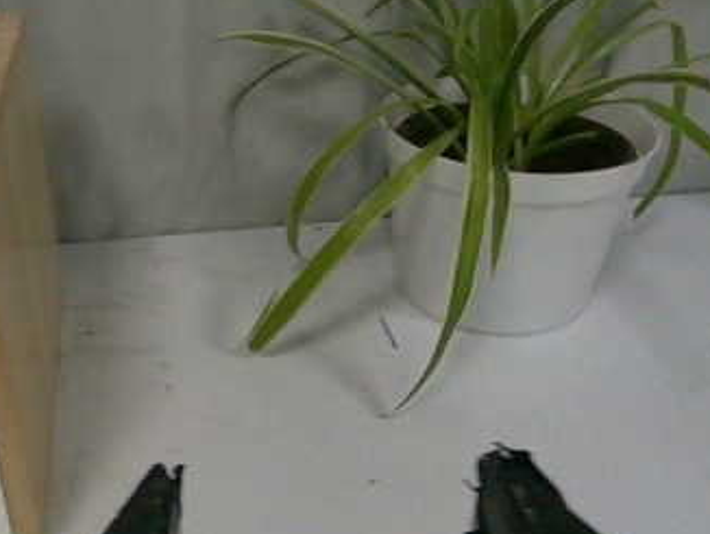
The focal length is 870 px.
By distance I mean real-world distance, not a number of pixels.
Judging from the image, how far is the point at (181, 40) from the point at (57, 29)? Roughly is fine. They're about 9 cm apart.
Report the depth value at the point at (412, 192). Roughly is fine. It's 61 cm away.
Distance from the point at (412, 192) to the point at (264, 66)? Roughly is fine. Looks like 15 cm.
Find the depth of the point at (57, 29). Roughly is fine. Depth: 59 cm.
Give the depth of the point at (323, 312) relative to the camera. Roughly is fine. 64 cm.
What's the length of the vector from the point at (569, 164) to the point at (434, 301)? Roughly is fine. Close to 13 cm.
How far is the point at (569, 164) from me, looking through this camera? Roughly is fine. The camera is 63 cm from the point at (569, 164).
How far is the point at (181, 40) from me, looking through this camera? Roughly is fine. It's about 63 cm away.
